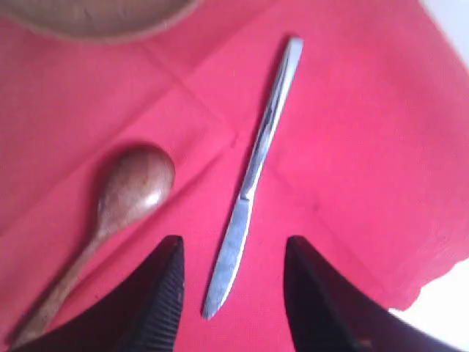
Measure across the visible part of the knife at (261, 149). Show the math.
Real size ≈ 19.9 cm
Edge pixels: (212, 316), (294, 37)
Size in pixels = √((294 − 212)² + (316 − 37)²) = 291 px
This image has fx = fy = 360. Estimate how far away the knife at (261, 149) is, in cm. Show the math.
Depth = focal length × real size ÷ size in pixels = 360 × 19.9 ÷ 291 = 24.6 cm
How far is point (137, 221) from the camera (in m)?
0.236
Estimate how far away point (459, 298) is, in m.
0.295
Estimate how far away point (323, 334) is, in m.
0.078
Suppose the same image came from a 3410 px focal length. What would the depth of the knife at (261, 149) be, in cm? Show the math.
Depth = focal length × real size ÷ size in pixels = 3410 × 19.9 ÷ 291 = 233.2 cm
